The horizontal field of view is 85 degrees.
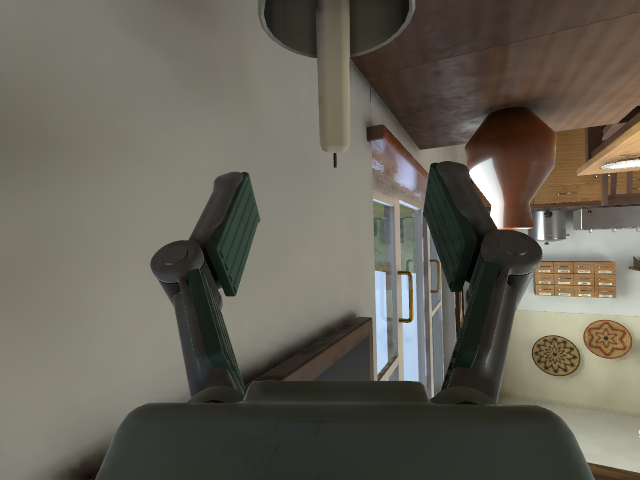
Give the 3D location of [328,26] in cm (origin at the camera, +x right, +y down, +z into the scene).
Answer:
(0.5, -12.5, 20.3)

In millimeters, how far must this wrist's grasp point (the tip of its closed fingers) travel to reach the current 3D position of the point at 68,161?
131

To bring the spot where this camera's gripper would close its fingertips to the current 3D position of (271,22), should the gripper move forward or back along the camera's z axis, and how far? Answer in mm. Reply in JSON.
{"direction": "forward", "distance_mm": 65}

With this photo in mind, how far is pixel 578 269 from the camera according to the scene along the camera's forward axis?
139.58 inches

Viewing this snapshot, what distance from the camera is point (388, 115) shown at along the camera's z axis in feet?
2.323

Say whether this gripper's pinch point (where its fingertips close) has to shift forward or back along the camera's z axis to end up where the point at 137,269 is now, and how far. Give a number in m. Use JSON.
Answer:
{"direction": "forward", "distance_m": 0.058}

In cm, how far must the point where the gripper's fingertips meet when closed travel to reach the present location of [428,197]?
3.6

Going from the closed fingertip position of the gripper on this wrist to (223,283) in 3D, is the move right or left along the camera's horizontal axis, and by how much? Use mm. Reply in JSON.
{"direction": "left", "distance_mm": 40}

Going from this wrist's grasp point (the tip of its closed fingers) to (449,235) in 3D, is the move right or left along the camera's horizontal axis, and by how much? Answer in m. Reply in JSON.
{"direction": "right", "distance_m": 0.034}

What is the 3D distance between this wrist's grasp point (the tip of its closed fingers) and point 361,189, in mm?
417

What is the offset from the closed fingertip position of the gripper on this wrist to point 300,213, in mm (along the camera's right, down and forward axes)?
(-28, -15, 229)

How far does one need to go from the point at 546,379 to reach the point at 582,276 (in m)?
1.218

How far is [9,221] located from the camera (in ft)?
0.467

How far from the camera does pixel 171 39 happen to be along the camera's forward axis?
21.9 cm

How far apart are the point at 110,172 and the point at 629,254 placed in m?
4.657

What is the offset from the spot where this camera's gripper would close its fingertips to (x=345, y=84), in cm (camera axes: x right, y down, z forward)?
(0.8, -8.2, 7.8)

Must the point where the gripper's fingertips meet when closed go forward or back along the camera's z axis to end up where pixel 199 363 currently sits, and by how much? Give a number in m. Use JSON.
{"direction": "back", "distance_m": 0.055}

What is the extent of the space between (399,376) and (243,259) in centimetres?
99.6

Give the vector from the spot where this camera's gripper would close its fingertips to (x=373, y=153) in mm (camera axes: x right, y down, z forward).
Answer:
(94, -150, 520)

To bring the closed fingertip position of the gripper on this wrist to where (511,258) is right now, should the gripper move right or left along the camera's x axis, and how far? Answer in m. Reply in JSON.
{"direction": "right", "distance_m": 0.043}
